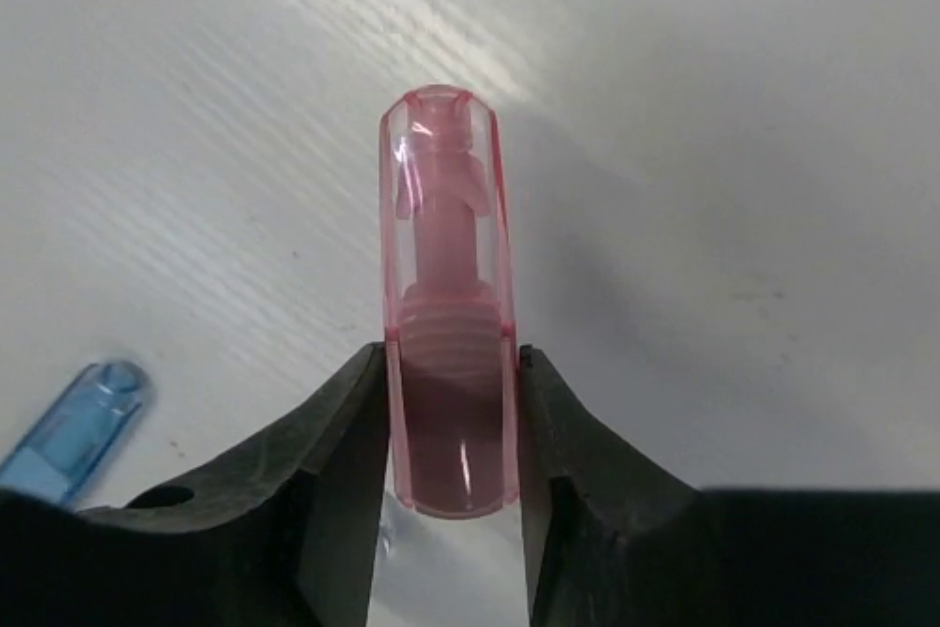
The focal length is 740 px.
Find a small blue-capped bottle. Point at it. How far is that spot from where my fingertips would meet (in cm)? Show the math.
Where the fingertips would meet: pixel (452, 363), depth ≈ 14.9 cm
Small blue-capped bottle: pixel (55, 460), depth ≈ 21.9 cm
Forward = object depth - fingertip depth = 21.9 - 14.9 = 7.0 cm
Right of the fingertips ≈ -12.2 cm
Down from the fingertips ≈ 3.9 cm
Total distance = sqrt(forward^2 + right^2 + down^2) = sqrt(7.0^2 + (-12.2)^2 + 3.9^2) = 14.6 cm
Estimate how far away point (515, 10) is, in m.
0.188
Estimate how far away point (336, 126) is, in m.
0.199
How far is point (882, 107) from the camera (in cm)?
18.3
